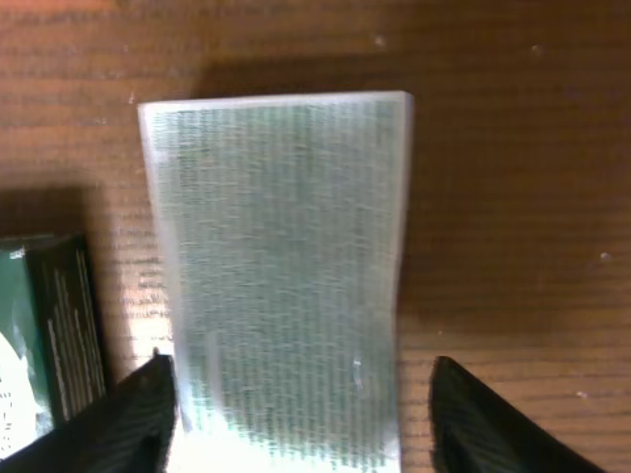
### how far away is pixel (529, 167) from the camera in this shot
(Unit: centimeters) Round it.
11

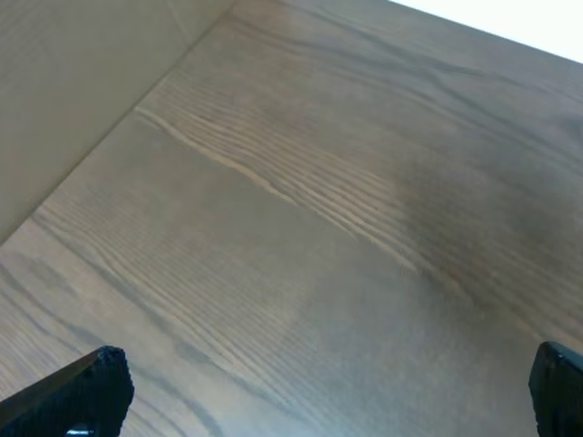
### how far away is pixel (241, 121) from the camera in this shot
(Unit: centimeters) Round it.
56

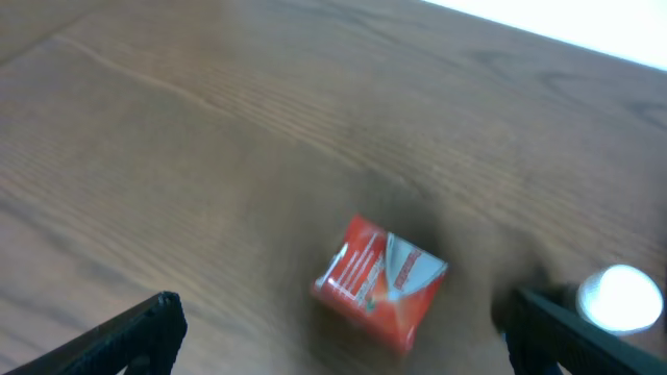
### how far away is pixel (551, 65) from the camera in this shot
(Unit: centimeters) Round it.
45

